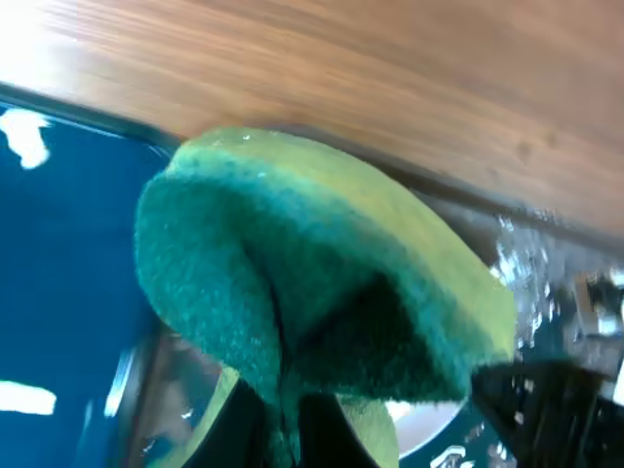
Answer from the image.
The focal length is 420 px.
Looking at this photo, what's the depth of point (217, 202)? 7.8 centimeters.
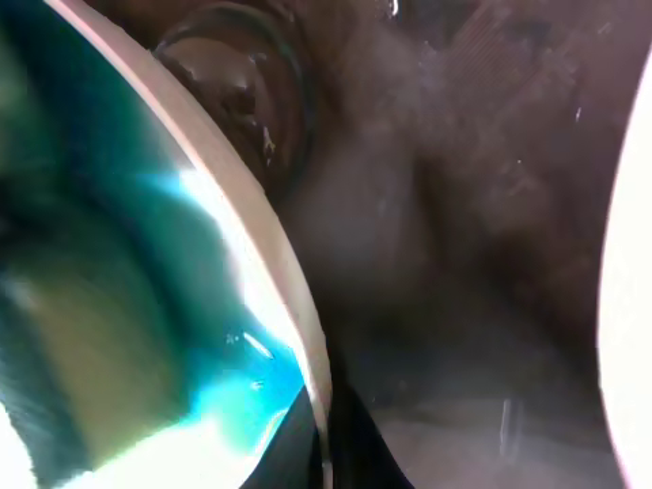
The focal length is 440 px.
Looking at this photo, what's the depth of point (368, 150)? 7.8 centimeters.
